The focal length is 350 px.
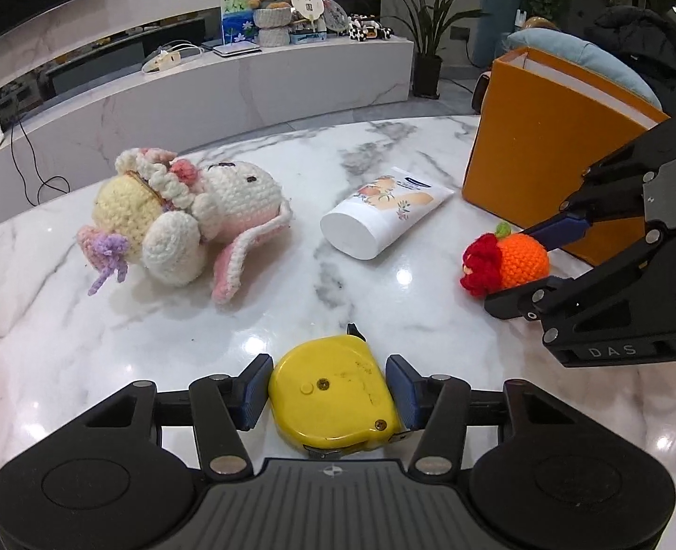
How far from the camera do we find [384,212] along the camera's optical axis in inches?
8.09

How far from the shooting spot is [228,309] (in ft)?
0.616

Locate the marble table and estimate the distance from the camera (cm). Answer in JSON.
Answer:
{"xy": [40, 321], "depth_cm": 17.2}

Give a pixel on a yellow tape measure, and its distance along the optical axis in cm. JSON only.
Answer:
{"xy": [333, 397], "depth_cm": 12.7}

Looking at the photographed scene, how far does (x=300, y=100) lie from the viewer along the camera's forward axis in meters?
1.228

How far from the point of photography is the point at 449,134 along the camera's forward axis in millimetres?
350

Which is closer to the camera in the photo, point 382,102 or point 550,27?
point 550,27

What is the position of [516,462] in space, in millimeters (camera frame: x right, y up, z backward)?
(35, -37, -55)

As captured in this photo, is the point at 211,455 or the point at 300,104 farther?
the point at 300,104

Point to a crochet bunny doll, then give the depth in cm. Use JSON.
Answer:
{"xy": [186, 219], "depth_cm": 15.5}

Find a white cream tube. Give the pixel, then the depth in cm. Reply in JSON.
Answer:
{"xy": [385, 212], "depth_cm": 20.6}

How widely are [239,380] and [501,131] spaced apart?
0.221 metres

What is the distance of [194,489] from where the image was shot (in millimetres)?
51

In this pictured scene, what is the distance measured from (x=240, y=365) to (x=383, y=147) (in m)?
0.245

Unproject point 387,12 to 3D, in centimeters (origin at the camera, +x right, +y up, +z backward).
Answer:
(24.8, 128.2, -134.7)

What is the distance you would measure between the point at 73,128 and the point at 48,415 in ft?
3.672

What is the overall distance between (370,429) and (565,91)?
0.718 feet

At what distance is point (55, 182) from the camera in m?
0.882

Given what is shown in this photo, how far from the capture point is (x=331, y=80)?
4.034 ft

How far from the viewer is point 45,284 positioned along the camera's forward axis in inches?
7.62
